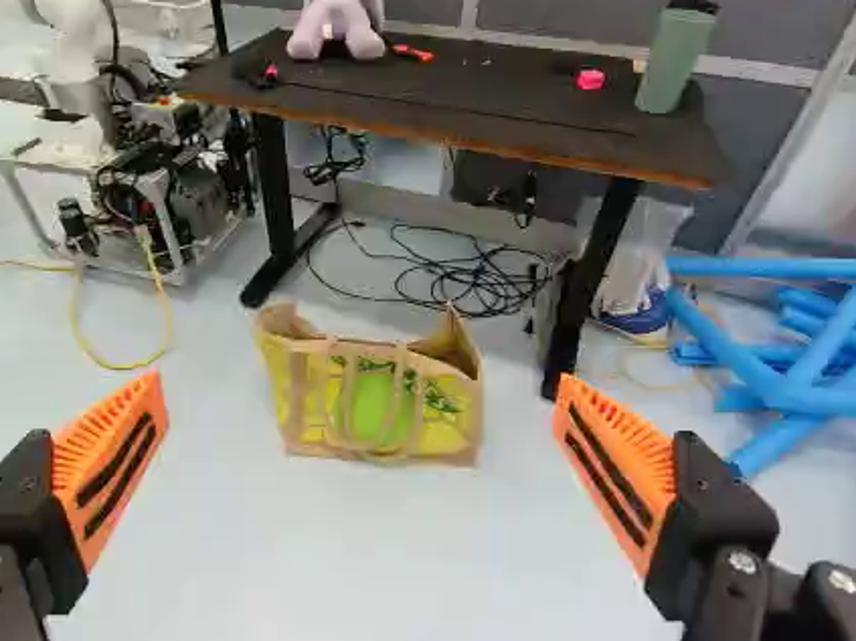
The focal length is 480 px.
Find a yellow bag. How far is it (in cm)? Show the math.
Pixel: (423, 415)
Edge pixels: (270, 381), (481, 387)
Size in pixels = sqrt((481 - 270)^2 + (387 - 381)^2) = 211 px
Real size ≈ 46.1 cm
Distance = focal length * real size / size in pixels = 480 * 46.1 / 211 = 104.9 cm
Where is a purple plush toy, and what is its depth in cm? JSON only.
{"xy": [338, 9], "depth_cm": 116.0}
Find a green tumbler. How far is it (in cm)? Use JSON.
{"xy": [676, 61], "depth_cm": 88.6}
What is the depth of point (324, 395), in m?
1.067
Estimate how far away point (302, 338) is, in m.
1.053
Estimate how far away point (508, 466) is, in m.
1.087
